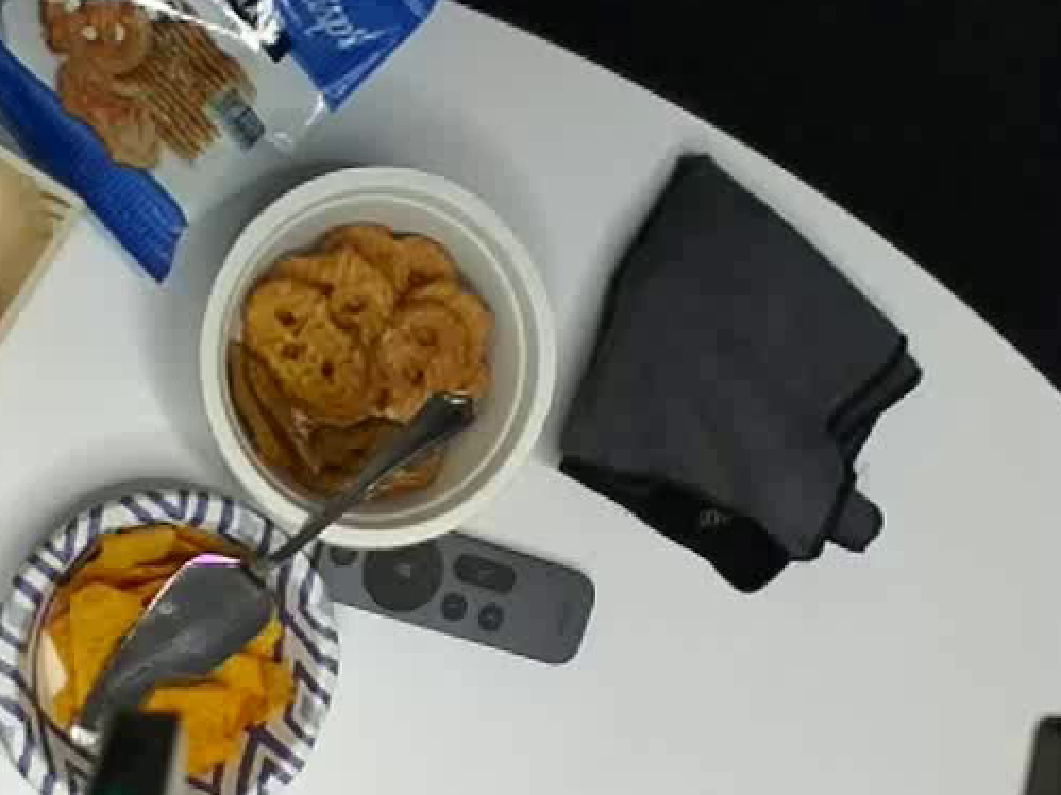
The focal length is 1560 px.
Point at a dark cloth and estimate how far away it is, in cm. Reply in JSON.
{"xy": [749, 375], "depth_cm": 72.2}
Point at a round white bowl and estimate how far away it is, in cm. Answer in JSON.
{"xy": [400, 198], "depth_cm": 64.0}
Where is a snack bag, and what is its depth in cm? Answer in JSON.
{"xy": [192, 13], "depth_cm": 63.4}
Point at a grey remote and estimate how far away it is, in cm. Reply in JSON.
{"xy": [456, 587], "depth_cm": 72.1}
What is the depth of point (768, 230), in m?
0.722
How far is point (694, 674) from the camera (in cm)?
77.2
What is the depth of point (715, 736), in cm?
78.2
